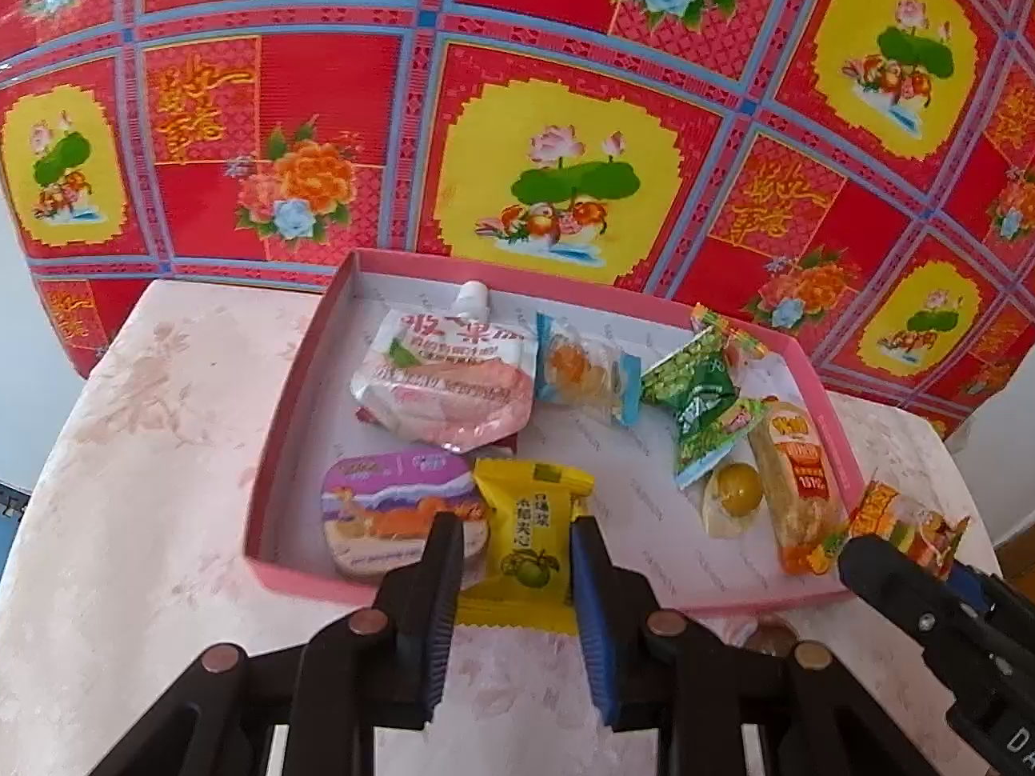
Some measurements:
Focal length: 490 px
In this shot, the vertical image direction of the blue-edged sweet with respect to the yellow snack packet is up.
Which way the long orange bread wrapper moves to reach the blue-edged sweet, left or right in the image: left.
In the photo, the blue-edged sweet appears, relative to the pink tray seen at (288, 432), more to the right.
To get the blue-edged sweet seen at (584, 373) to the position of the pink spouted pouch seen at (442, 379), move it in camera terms 6.0 centimeters left, 0.4 centimeters down and 3.3 centimeters back.
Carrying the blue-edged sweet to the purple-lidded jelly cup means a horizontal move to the left in the frame.
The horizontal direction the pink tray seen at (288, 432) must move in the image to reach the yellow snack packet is right.
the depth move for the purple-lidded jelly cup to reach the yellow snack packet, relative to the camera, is closer
